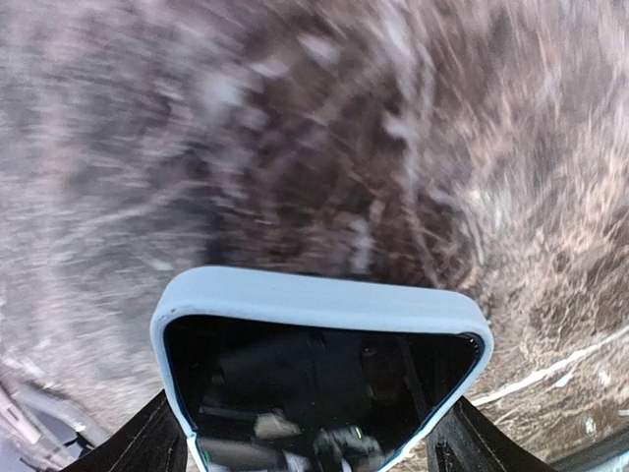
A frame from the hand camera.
Prompt: Along the viewing direction, how far away is the phone at [314, 393]? Use cm. No need to be exact.
Response: approx. 8 centimeters

Prompt: Quick one: depth of the point at [111, 390]? Use cm. No need to be exact.
Response: approx. 13 centimeters

Prompt: Give me the depth of the point at [114, 157]. Use cm. No need to be exact.
Response: approx. 8 centimeters

